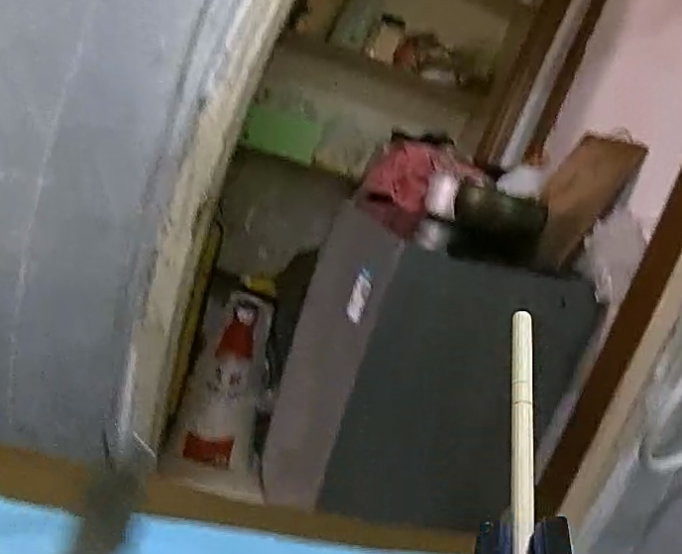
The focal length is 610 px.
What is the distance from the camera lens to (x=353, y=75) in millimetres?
1989

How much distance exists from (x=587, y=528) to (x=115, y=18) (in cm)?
101.9

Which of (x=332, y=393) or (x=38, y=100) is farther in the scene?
(x=332, y=393)

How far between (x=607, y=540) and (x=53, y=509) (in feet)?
2.997

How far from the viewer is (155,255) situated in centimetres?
69.4

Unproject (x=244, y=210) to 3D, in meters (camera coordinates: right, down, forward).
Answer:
(-0.316, -0.216, 1.942)

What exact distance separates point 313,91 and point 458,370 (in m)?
1.178

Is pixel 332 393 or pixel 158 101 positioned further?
pixel 332 393

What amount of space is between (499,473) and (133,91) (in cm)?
111.0

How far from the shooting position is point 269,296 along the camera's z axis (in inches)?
70.12

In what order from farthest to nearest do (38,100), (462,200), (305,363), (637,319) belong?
(305,363) → (462,200) → (637,319) → (38,100)

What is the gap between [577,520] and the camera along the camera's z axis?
2.976 feet

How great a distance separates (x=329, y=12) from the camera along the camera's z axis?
185.9cm

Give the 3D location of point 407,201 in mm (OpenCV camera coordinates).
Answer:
(180, -209, 1680)

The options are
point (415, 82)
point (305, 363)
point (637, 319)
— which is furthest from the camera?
point (415, 82)

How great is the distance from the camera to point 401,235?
1161mm

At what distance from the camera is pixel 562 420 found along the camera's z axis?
125.3cm

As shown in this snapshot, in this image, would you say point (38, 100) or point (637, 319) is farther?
point (637, 319)

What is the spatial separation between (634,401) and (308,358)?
80.3cm

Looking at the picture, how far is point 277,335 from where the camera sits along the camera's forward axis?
178.1 centimetres

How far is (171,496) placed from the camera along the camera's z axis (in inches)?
14.52

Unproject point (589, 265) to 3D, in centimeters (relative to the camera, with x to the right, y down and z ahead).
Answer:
(53.5, -3.4, 124.9)

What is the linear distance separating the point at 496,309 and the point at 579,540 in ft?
1.572
